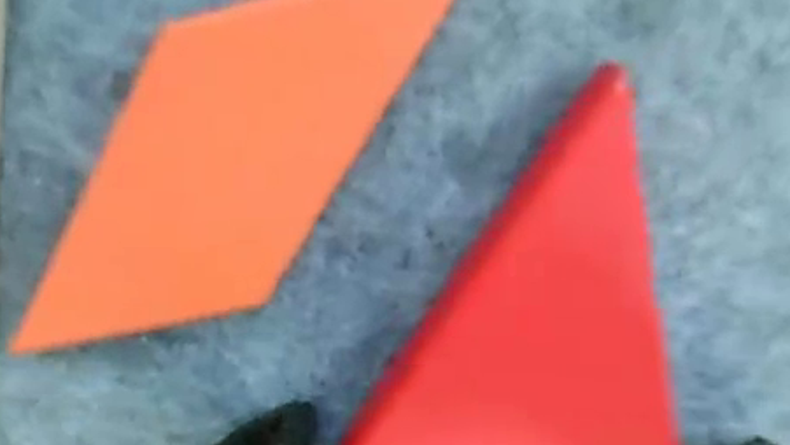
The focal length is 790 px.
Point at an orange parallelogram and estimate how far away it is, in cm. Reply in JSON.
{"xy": [258, 100], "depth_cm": 8.7}
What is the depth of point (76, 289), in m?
0.10
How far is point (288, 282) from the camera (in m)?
0.11
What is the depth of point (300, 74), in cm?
8.6
